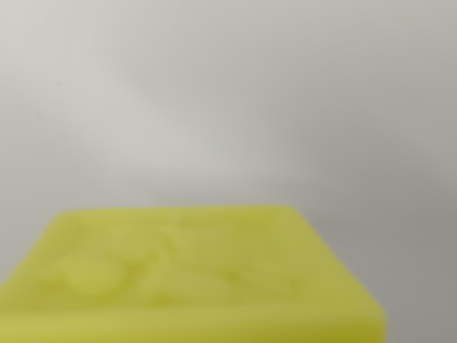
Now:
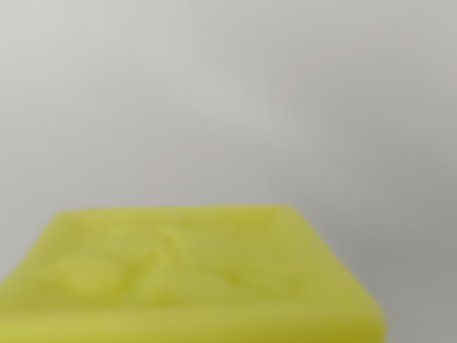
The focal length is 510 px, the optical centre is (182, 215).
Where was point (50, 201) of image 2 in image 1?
out of view
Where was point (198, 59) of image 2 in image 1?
[213, 49]
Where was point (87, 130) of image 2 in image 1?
[9, 182]
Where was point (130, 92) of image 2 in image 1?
[87, 112]
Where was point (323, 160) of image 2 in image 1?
[439, 233]
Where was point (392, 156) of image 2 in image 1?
out of view
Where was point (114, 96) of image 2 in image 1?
[57, 119]
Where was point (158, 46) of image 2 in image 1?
[139, 26]
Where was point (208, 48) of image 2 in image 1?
[233, 30]
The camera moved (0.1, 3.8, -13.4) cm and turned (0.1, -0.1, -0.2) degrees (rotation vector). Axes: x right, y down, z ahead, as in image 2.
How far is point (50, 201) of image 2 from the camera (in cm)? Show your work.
Same point in image 1: out of view, so can't triangulate
Depth ≈ 30.7 cm
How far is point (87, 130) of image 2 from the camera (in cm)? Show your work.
Same point in image 1: (9, 182)
Lens distortion: small
Corrected for the turn = (9, 182) rotated by (-0.1, 0.1, 0.2) degrees = (10, 182)
Shift in x = 10 - 87 = -77 px
Pixels from centre = 10 - 182 = -172 px
Depth = (focal length · move right - pixels from centre · move ahead) / shift = (510 · 0.1 - (-172) · (-13.4)) / (-77) = (51 - 2304.8) / (-77) = -2253.8 / (-77) = 29.3 cm
